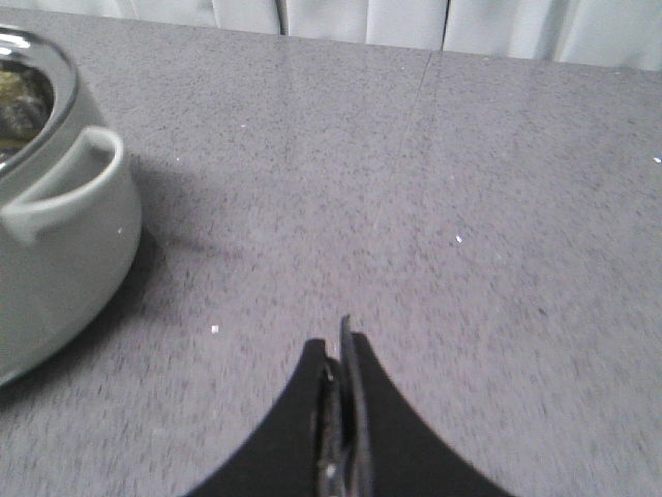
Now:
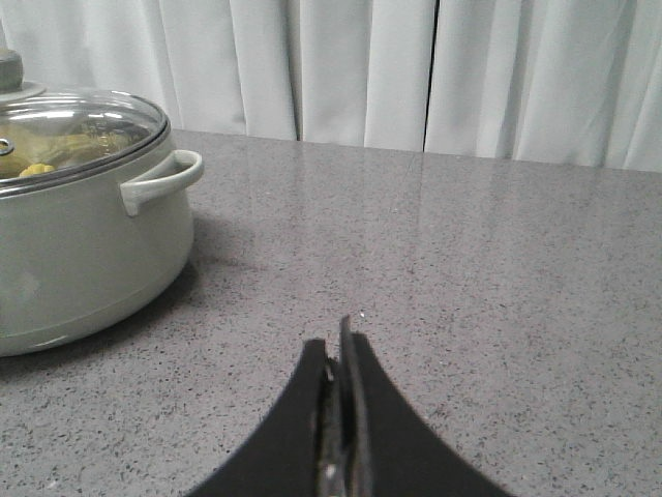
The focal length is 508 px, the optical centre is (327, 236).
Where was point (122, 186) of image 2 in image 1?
[6, 215]
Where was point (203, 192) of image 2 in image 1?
[161, 126]
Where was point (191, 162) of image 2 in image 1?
[110, 149]
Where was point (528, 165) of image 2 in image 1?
[575, 70]
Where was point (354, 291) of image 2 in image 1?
[351, 291]
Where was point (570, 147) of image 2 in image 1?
[631, 46]
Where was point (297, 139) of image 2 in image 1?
[281, 32]
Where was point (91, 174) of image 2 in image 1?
out of view
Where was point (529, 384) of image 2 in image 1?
[577, 451]
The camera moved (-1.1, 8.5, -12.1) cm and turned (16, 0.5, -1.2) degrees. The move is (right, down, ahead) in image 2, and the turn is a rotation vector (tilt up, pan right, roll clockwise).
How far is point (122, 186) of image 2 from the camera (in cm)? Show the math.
Match in image 1: (6, 215)
Lens distortion: small
Corrected for the turn = (6, 215) rotated by (-16, -0.5, 1.2) degrees = (-10, 352)
Parallax in y = 352 − 186 = 166 px
Pixels from centre = 352 − 236 = 116 px
Depth = (focal length × move down − pixels from centre × move ahead) ÷ parallax = (508 × 8.5 − 116 × (-12.1)) ÷ 166 = (4318 − (-1403.6)) ÷ 166 = 5721.6 ÷ 166 = 34.5 cm
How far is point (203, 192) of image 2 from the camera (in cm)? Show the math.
Match in image 1: (161, 126)
Lens distortion: small
Corrected for the turn = (161, 126) rotated by (-16, -0.5, 1.2) degrees = (161, 266)
Parallax in y = 266 − 192 = 74 px
Pixels from centre = 266 − 236 = 30 px
Depth = (focal length × move down − pixels from centre × move ahead) ÷ parallax = (508 × 8.5 − 30 × (-12.1)) ÷ 74 = (4318 − (-363)) ÷ 74 = 4681 ÷ 74 = 63.3 cm
